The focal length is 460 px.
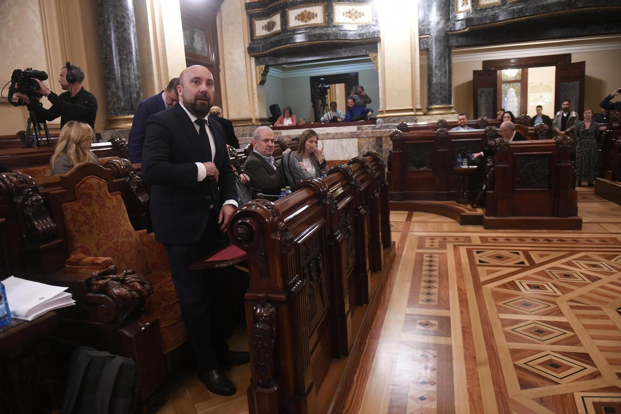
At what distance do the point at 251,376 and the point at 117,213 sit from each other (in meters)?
1.11

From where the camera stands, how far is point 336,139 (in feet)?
27.6

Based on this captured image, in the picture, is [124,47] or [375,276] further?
[124,47]

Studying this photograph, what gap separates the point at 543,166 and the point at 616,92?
2951mm

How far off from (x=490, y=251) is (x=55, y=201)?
3.50m

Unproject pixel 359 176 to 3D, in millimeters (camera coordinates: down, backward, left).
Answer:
(-206, -3066, -330)

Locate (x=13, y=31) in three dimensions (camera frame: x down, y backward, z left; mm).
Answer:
(-2041, -5305, 3446)

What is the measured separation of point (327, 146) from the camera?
851cm

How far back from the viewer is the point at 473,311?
115 inches

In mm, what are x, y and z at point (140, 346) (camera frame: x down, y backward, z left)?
(582, -1911, 711)

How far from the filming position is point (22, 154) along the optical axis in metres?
3.46

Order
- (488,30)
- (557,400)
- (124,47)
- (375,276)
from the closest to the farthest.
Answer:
(557,400), (375,276), (124,47), (488,30)

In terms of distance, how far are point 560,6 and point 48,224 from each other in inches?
325

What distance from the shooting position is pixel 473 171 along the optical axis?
5457 millimetres

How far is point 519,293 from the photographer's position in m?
3.17

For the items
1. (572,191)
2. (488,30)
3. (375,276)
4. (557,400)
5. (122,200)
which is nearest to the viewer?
(557,400)

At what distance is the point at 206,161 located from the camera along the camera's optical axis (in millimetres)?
2078

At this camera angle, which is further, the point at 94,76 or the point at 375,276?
the point at 94,76

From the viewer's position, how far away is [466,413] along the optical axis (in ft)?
6.29

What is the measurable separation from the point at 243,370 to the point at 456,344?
1157 mm

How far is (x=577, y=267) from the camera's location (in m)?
3.63

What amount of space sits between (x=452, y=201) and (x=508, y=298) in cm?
284
